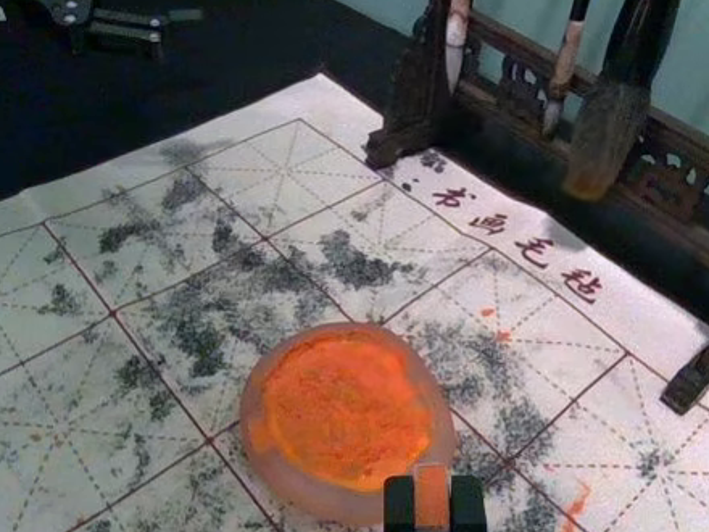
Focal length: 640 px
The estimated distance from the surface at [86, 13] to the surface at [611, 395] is 33.4 cm.
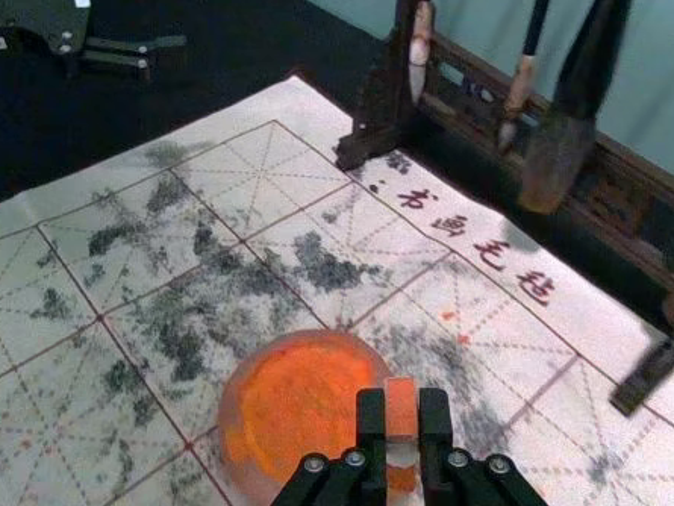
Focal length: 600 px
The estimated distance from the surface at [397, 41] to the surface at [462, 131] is 7.5 cm.
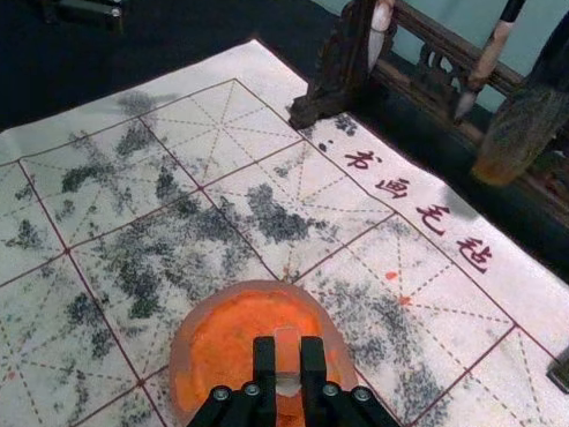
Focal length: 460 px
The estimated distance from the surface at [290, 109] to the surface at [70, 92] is 18.8 cm.
